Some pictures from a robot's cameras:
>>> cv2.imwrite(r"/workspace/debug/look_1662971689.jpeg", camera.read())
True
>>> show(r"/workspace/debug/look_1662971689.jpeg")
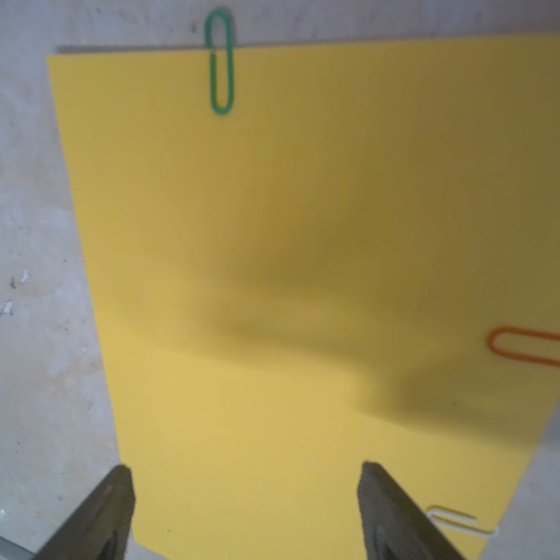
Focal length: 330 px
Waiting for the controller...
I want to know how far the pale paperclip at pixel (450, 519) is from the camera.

The depth is 11.5 cm.

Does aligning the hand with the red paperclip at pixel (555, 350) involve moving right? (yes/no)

yes

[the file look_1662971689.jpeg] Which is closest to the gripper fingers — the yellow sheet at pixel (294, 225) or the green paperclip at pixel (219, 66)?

closer: the yellow sheet

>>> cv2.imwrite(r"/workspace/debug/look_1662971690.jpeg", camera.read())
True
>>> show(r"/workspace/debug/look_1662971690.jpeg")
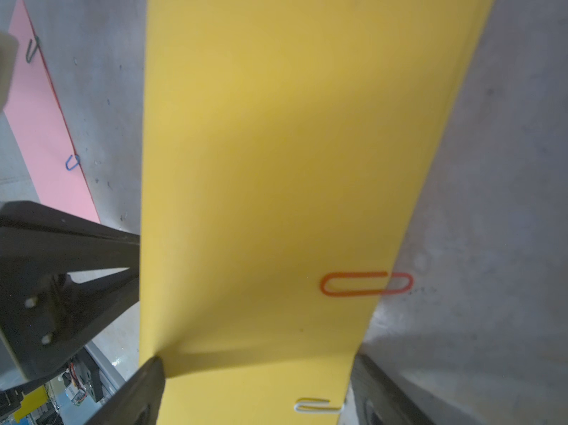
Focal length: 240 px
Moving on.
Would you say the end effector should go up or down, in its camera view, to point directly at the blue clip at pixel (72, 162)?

It's up.

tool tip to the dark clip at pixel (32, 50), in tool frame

18.3 cm left, 12.0 cm up and 16.6 cm forward to get there.

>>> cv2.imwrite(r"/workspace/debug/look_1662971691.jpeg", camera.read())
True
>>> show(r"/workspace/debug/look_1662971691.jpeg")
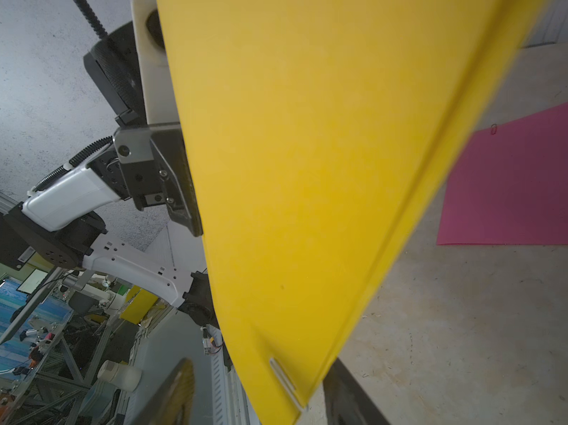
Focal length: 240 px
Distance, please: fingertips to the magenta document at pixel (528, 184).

About 40.7 cm straight-line.

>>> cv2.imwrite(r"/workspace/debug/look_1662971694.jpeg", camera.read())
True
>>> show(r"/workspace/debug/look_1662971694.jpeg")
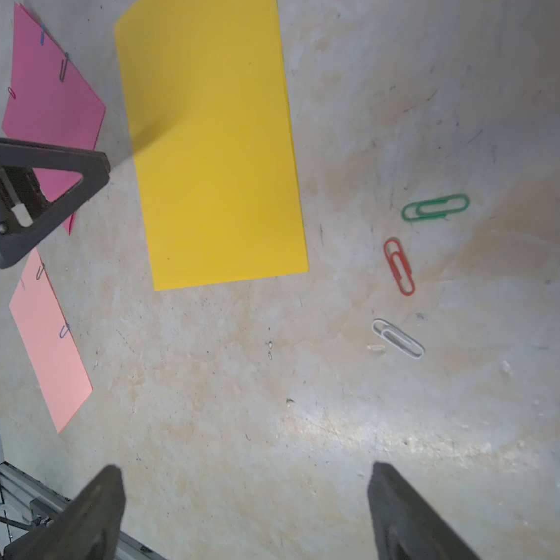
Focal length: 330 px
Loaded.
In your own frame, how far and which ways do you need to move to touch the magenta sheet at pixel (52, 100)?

That's 21.9 cm left, 9.2 cm up and 34.4 cm forward.

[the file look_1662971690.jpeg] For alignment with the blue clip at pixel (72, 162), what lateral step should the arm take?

Something like 16.2 cm left.

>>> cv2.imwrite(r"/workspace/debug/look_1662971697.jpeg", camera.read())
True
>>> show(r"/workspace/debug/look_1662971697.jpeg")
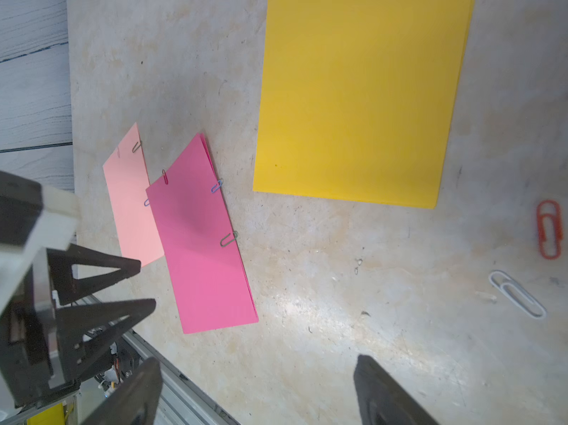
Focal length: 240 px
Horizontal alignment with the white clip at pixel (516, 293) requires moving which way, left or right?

right

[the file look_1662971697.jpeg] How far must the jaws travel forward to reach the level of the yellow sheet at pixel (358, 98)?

Around 12.7 cm forward.

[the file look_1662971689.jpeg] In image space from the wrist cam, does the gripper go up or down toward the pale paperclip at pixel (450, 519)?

Needs to go down.

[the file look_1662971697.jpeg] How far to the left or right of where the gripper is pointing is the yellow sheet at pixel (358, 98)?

Looks like 6.8 cm right.

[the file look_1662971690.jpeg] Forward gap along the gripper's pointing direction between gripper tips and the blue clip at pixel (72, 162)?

The blue clip at pixel (72, 162) is 14.2 cm ahead.

